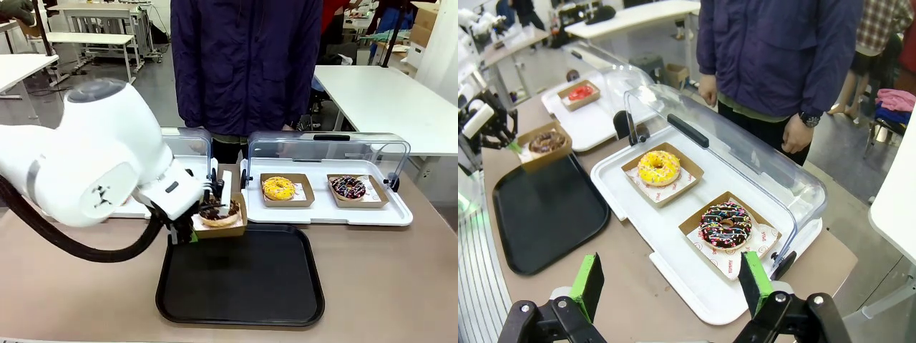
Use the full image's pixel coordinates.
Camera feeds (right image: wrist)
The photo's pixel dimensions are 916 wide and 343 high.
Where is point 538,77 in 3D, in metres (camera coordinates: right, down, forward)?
(-1.817, -1.284, 2.762)

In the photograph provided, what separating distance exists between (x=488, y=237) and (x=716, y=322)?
0.659m

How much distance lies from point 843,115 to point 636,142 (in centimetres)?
205.4

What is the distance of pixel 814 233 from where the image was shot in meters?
0.453

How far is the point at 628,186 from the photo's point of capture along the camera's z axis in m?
0.601

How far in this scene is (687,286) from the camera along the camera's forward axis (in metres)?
0.418

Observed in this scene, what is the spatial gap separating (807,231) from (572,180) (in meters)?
0.553

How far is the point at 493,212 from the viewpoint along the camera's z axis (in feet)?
1.878

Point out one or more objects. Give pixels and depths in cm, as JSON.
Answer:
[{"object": "black tray", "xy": [544, 215], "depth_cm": 55.8}, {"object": "red donut", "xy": [581, 92], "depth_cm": 84.6}]

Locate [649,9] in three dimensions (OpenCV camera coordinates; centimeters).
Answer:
(-24.6, -126.7, 165.0)

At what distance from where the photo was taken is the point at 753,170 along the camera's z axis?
37.1 cm

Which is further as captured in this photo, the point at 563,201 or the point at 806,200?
the point at 563,201

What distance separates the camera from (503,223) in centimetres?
54.8

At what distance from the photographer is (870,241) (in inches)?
48.08

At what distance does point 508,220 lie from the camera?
553mm

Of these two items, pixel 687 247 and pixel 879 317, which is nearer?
pixel 687 247

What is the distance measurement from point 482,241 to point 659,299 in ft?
1.885

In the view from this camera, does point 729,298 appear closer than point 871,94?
Yes
